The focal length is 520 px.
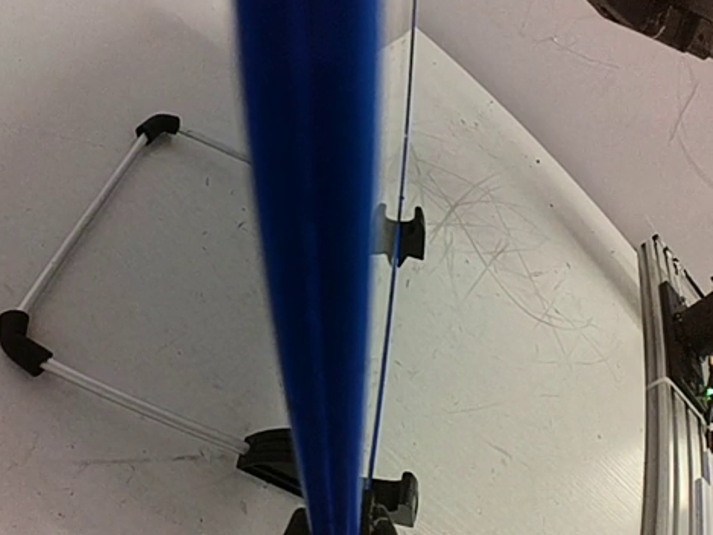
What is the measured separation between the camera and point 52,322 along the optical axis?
172 millimetres

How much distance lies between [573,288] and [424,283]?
0.208 m

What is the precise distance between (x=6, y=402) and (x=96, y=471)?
0.039 meters

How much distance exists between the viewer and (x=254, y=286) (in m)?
0.242

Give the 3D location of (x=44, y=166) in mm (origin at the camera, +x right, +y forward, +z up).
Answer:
(-143, 205, 46)

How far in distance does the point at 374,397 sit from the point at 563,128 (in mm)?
546

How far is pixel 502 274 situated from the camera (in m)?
0.387

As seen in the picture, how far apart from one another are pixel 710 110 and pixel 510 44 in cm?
28.8

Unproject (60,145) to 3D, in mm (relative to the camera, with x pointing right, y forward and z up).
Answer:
(-143, 217, 59)

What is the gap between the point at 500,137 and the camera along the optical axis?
22.33 inches

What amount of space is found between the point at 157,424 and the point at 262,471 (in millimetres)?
43

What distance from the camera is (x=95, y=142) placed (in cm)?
23.1

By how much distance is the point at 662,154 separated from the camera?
24.03 inches

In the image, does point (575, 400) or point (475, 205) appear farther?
point (475, 205)

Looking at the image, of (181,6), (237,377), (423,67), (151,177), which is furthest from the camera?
(423,67)

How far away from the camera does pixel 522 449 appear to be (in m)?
0.286

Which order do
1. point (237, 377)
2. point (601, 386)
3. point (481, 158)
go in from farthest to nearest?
point (481, 158), point (601, 386), point (237, 377)

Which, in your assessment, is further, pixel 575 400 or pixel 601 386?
pixel 601 386

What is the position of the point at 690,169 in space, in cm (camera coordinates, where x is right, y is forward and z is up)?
(46.0, 60.2, 13.3)

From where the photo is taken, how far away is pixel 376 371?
0.257 meters

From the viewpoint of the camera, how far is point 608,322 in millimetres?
465

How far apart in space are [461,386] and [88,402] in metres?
0.199

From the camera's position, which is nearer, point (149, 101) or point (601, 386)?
point (149, 101)
